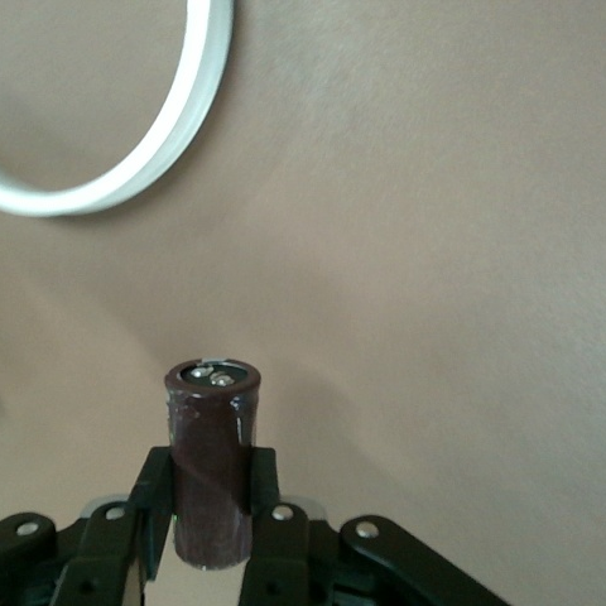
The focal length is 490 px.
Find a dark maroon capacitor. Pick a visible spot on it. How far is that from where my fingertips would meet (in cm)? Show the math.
Where the fingertips would meet: pixel (210, 493), depth ≈ 16.4 cm
Dark maroon capacitor: pixel (213, 394), depth ≈ 14.5 cm
Forward = object depth - fingertip depth = 14.5 - 16.4 = -1.9 cm
Right of the fingertips ≈ 0.2 cm
Down from the fingertips ≈ -3.7 cm
Distance = √(forward² + right² + down²) = √((-1.9)² + 0.2² + (-3.7)²) = 4.2 cm
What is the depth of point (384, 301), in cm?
19.8
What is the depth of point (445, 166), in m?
0.180
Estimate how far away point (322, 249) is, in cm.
20.0
